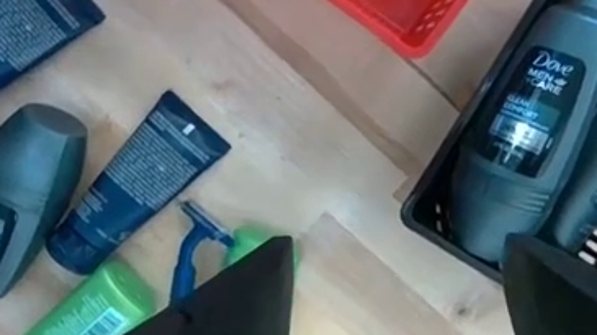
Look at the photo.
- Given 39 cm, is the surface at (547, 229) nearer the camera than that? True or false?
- True.
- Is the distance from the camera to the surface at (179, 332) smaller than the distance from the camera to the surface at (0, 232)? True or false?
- True.
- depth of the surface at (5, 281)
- 29.4 cm.
